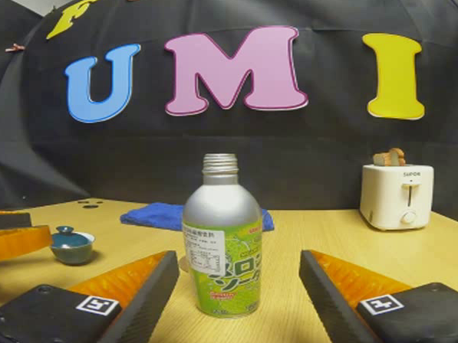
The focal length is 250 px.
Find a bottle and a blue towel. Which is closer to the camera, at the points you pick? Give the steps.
Bottle: pixel (222, 212), depth ≈ 17.9 cm
Blue towel: pixel (147, 218), depth ≈ 51.9 cm
Comparison: 17.9 < 51.9
Answer: bottle
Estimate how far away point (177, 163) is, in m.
0.684
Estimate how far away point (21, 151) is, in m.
0.679
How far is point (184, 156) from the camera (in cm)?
67.3
